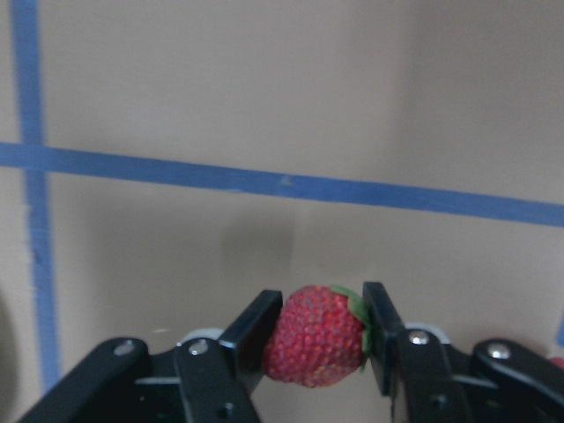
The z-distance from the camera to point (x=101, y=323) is 18.2 cm.
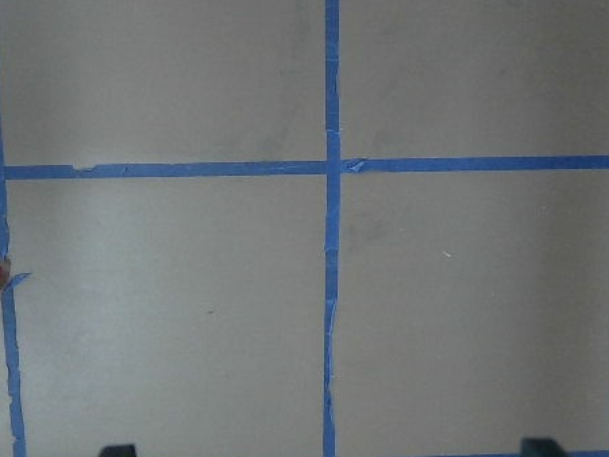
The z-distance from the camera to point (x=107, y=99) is 44.3 cm.
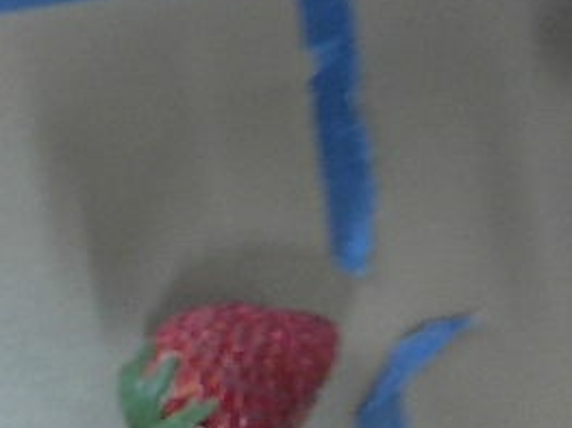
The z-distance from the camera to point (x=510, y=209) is 19.1 cm.
